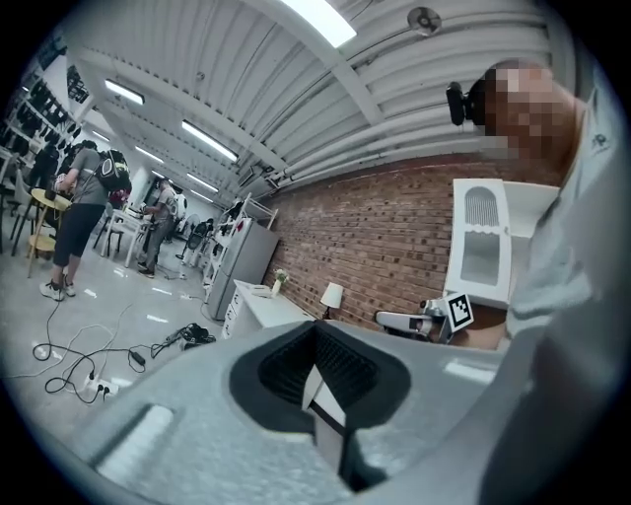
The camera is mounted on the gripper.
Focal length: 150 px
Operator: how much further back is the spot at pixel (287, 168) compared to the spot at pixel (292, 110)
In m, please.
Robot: 0.68m
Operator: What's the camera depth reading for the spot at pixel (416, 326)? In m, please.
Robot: 0.22m
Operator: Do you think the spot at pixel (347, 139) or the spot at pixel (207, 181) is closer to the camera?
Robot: The spot at pixel (347, 139)
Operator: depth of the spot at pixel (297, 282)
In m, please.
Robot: 1.72m
